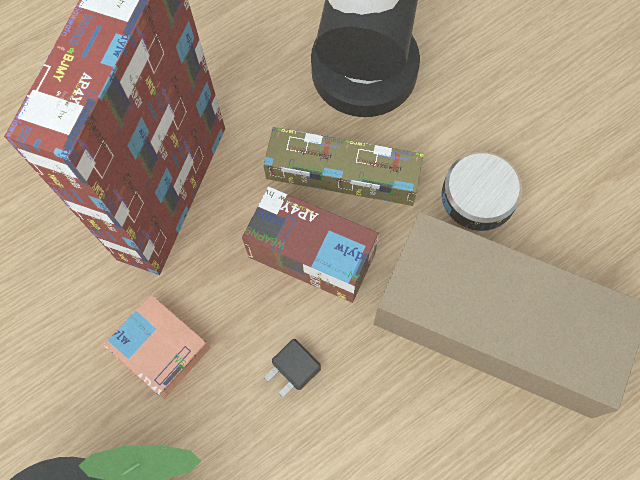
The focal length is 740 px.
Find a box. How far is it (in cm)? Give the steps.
Position in the image: (157, 346)
Opposite edges: (127, 319), (187, 373)
Span in pixels = √((187 − 127)² + (373 − 319)²) = 81 px
Physical span ≈ 8.5 cm
Distance = focal length × physical span / span in pixels = 740 × 8.5 / 81 = 77.7 cm
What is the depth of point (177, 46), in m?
0.663
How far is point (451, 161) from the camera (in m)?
0.864
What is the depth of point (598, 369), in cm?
70.4
